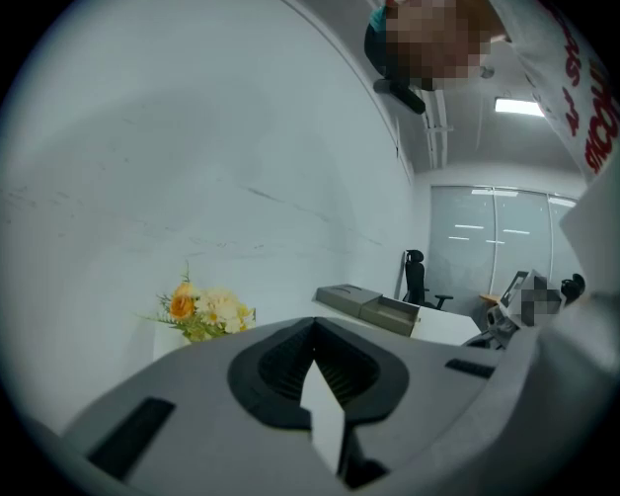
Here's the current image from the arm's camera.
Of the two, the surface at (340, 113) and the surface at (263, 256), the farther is the surface at (340, 113).
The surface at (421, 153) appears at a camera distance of 69 inches.
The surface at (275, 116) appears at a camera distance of 11 inches.
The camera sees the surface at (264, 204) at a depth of 12 inches.
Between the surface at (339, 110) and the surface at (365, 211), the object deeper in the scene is the surface at (365, 211).
